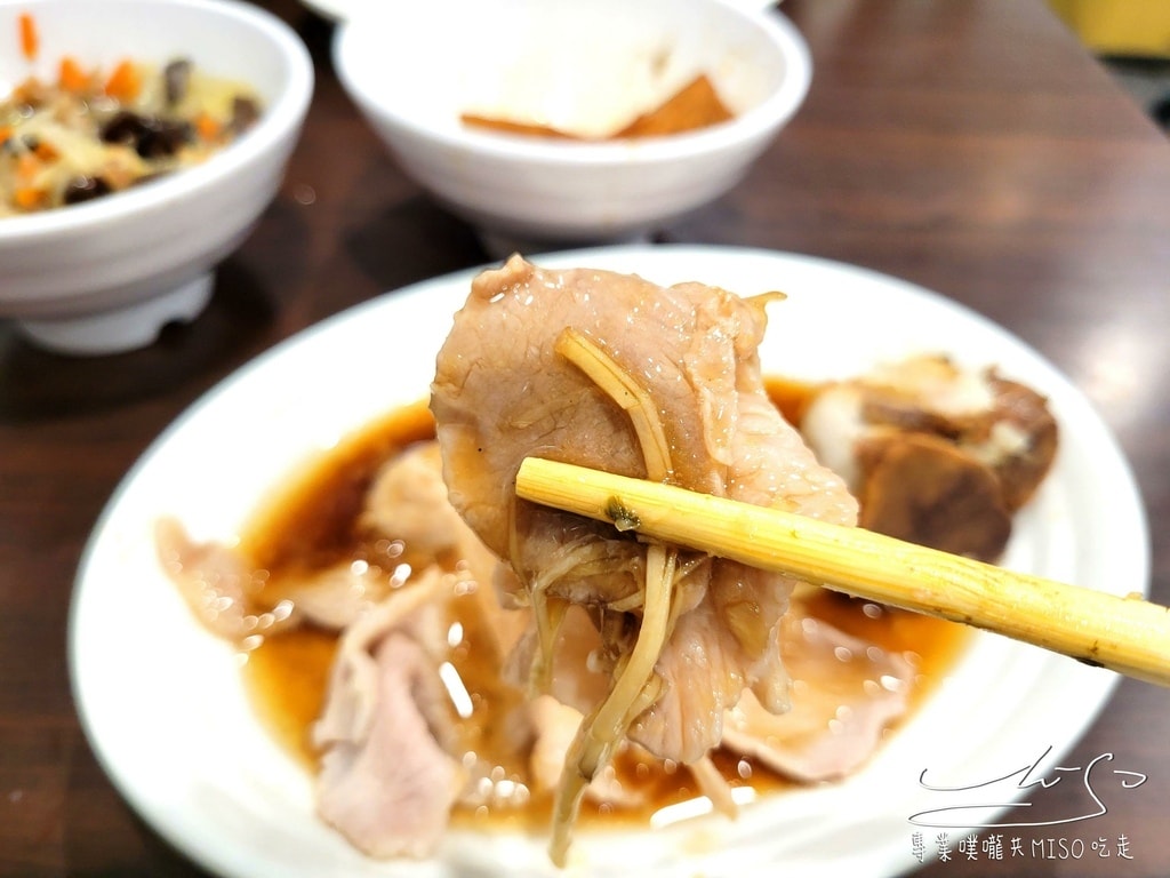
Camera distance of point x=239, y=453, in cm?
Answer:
Roughly 26.1 centimeters.
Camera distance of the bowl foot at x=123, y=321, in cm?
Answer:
Roughly 29.7 centimeters.
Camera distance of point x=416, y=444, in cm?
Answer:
Roughly 28.7 centimeters.
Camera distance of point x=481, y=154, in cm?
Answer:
Roughly 28.2 centimeters.
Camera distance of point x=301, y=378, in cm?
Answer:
Roughly 27.3 centimeters.
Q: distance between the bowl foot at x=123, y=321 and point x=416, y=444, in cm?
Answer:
Roughly 8.7 centimeters.
